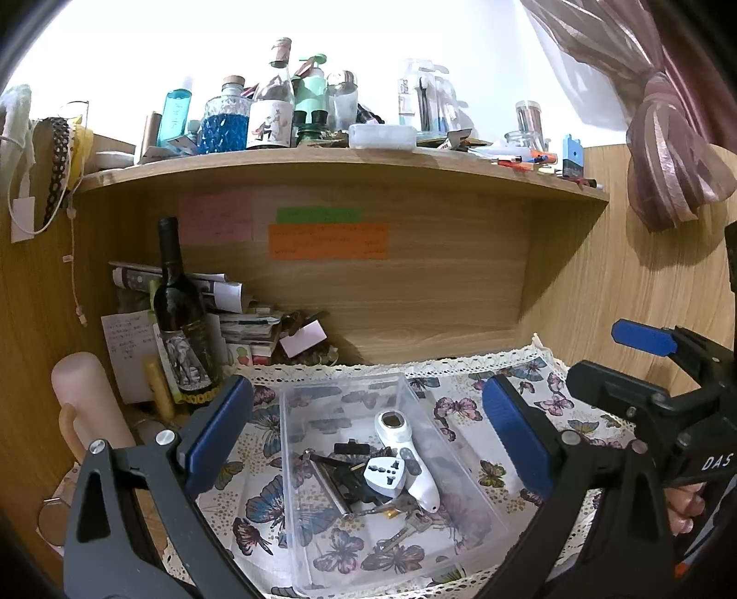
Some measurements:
Of point column 530, row 206 and the butterfly-print cloth at column 571, row 415, the one with the larger depth is point column 530, row 206.
Of the two, the dark wine bottle at column 182, row 318 and the white plug adapter at column 385, row 475, the farther is the dark wine bottle.
In camera coordinates, the wooden shelf at column 323, row 161 has a depth of 24.7 centimeters.
The z-distance from the camera to the metal rod at column 330, row 489 is 24.2 centimeters.
The depth of point column 330, row 92 is 31.6 centimeters.
